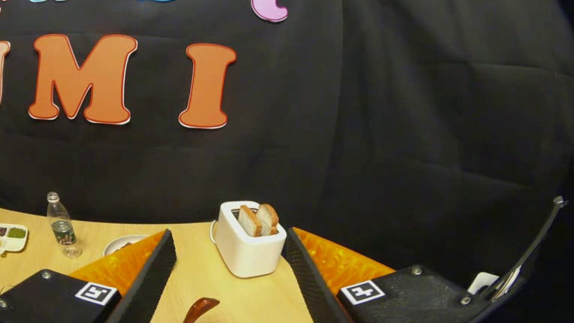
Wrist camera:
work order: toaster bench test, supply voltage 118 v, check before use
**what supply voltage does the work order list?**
118 v

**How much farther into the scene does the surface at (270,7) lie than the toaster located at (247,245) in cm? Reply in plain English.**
Relative to the camera, the surface at (270,7) is deeper than the toaster located at (247,245) by 22.3 cm.

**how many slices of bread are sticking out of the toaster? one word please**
two

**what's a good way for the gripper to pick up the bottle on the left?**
grip its middle gently, keep it upright

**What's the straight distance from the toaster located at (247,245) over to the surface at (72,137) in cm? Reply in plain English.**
The distance of the toaster located at (247,245) from the surface at (72,137) is about 62.9 cm.

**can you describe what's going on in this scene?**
a gripper with orange and black fingers is facing a light wooden table with a white toaster, a bottle and a few other things on it. there's bread sticking out of the toaster. behind the table hangs a black cloth with big orange letters on it.

